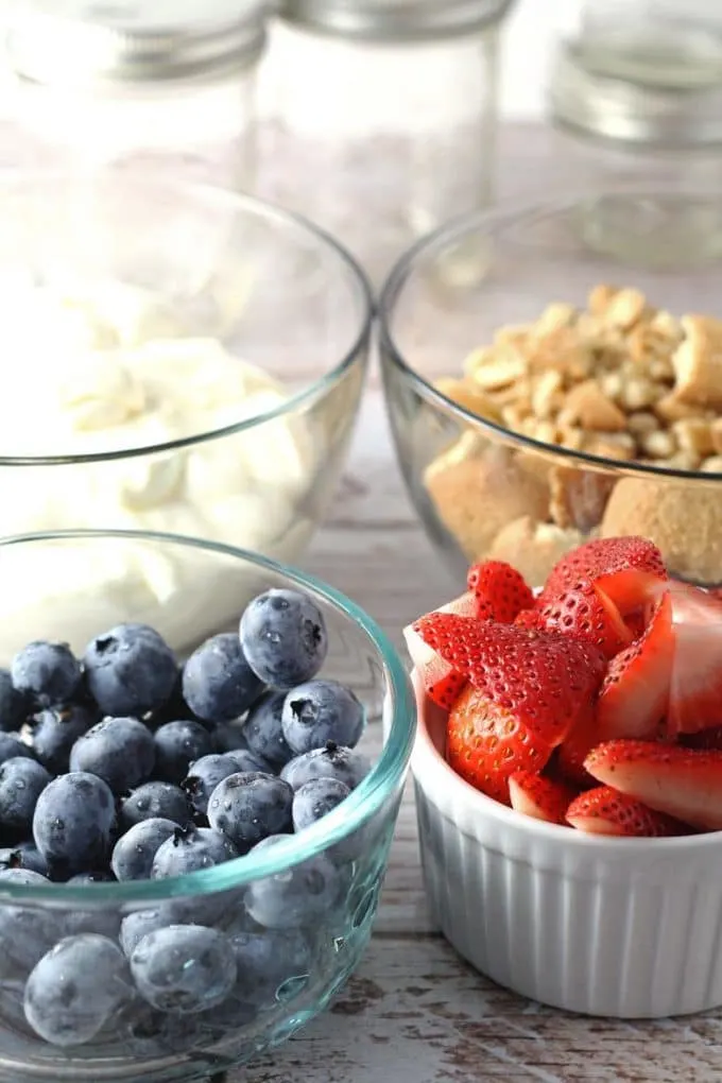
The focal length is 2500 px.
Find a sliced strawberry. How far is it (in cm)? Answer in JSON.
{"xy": [518, 669], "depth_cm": 38.2}
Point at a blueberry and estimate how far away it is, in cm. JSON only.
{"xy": [75, 989], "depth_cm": 34.6}
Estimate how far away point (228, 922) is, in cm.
35.3
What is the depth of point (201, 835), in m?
0.364
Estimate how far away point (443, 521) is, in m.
0.499
